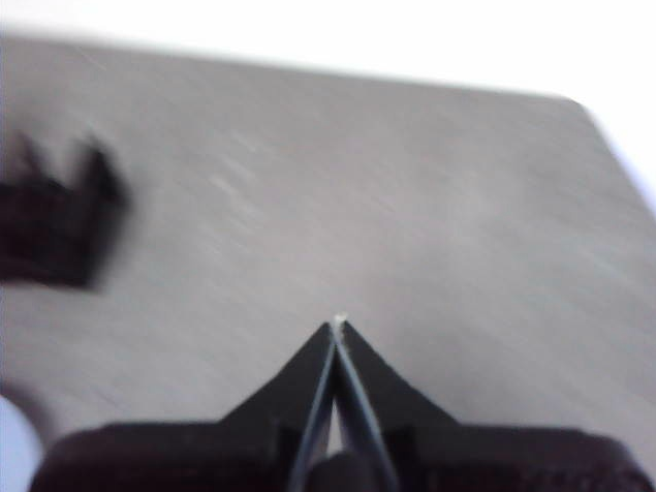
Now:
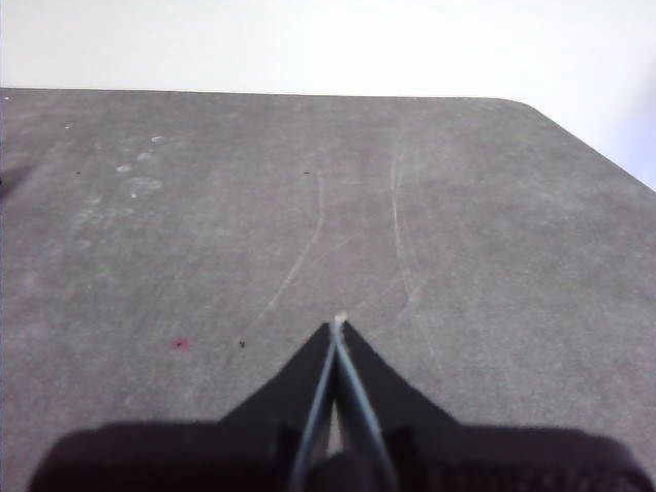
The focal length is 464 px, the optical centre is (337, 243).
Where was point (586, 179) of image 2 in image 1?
[631, 238]
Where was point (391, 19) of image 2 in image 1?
[482, 23]
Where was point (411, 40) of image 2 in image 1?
[497, 45]
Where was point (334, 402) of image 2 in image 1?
on the gripper
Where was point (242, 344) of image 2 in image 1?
hidden
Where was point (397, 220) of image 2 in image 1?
[459, 279]
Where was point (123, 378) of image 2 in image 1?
hidden
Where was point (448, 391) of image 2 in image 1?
hidden
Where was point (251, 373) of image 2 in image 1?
hidden
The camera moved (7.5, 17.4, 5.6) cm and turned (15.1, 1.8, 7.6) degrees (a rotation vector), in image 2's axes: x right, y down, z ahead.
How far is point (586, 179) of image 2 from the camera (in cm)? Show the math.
In image 1: (631, 238)
Lens distortion: small
With the camera's turn undone = (631, 238) rotated by (-15.1, -1.8, -7.6) degrees = (622, 323)
Parallax in y = 323 - 179 = 144 px
Pixels from centre = 323 - 243 = 80 px
Depth = (focal length * move down - pixels from centre * move ahead) / parallax = (464 * 17.4 - 80 * 5.6) / 144 = (8073.6 - 448) / 144 = 7625.6 / 144 = 53.0 cm
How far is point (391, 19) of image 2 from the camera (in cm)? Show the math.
In image 1: (482, 23)
Lens distortion: small
With the camera's turn undone = (482, 23) rotated by (-15.1, -1.8, -7.6) degrees = (435, 146)
Parallax in y = 146 - 19 = 127 px
Pixels from centre = 146 - 243 = -97 px
Depth = (focal length * move down - pixels from centre * move ahead) / parallax = (464 * 17.4 - (-97) * 5.6) / 127 = (8073.6 - (-543.2)) / 127 = 8616.8 / 127 = 67.8 cm
